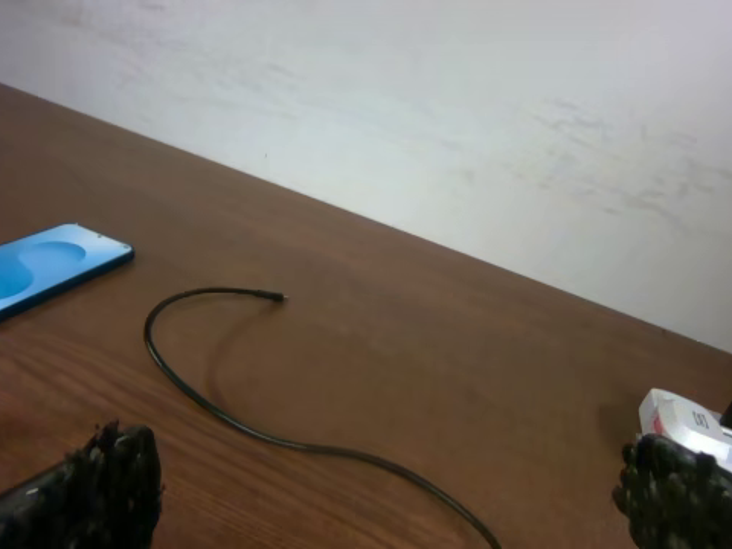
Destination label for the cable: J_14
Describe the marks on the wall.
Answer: faint grey scuffs or smudges
Could you work out the distance between the spot located at (x=687, y=423) and the spot at pixel (x=700, y=276) in mm?
Answer: 291 millimeters
Okay, how far behind the spot located at (x=687, y=423) does the spot at pixel (x=700, y=276) sit in mm?
Answer: 217 millimeters
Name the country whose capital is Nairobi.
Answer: Nairobi is the capital of Kenya.
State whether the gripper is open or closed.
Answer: open
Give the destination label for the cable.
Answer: J_14
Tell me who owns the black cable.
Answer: can't tell from the photo
